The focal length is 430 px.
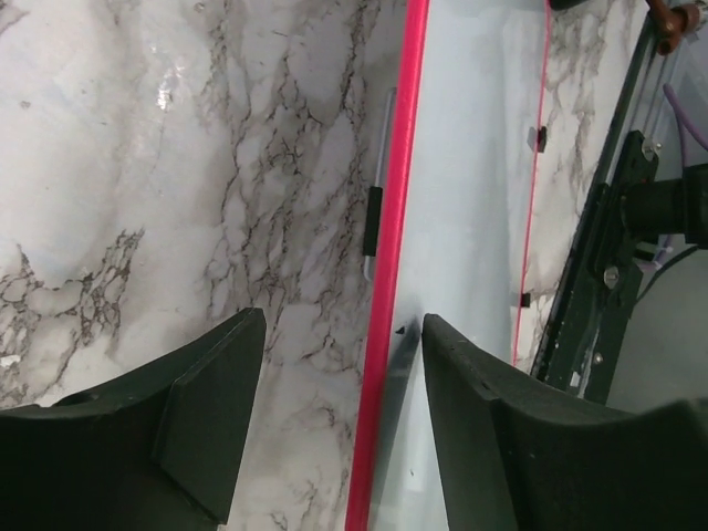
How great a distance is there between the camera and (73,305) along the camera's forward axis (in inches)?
9.09

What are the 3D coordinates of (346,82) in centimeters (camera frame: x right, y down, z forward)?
(-0.7, -13.9, 31.8)

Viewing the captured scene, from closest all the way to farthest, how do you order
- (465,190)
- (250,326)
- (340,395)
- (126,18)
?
(250,326)
(465,190)
(126,18)
(340,395)

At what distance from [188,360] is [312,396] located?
0.222 metres

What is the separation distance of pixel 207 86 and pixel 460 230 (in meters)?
0.184

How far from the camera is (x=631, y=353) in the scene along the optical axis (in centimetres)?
54.8

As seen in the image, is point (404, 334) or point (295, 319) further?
point (295, 319)

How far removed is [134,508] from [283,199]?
241 mm

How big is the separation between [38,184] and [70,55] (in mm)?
71

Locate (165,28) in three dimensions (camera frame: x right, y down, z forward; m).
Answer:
(-0.113, -0.143, 0.252)

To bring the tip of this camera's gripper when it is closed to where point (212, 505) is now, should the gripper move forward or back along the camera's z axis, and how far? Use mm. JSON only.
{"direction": "back", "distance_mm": 49}

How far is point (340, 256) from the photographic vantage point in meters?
0.319

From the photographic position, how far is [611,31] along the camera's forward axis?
50.9cm

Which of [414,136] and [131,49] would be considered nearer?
[414,136]

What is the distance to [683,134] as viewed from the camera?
608 mm

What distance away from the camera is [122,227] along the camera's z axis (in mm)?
242

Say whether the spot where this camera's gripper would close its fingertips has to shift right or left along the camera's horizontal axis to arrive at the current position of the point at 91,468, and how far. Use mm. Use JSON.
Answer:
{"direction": "left", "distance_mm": 29}

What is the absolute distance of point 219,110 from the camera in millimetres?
269

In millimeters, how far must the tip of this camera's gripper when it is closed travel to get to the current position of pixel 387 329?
23

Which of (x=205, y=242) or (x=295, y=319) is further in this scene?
(x=295, y=319)

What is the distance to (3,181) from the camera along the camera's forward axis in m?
0.215

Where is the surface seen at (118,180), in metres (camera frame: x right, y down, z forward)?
(-0.133, -0.050, 0.241)

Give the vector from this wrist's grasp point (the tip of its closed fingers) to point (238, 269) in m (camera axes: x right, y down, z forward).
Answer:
(-0.070, -0.020, 0.129)

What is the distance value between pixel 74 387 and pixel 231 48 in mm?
221

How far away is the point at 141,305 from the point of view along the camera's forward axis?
9.78 inches

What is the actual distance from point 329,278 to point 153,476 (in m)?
0.244

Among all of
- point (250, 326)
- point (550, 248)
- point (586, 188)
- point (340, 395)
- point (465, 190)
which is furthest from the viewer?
point (586, 188)
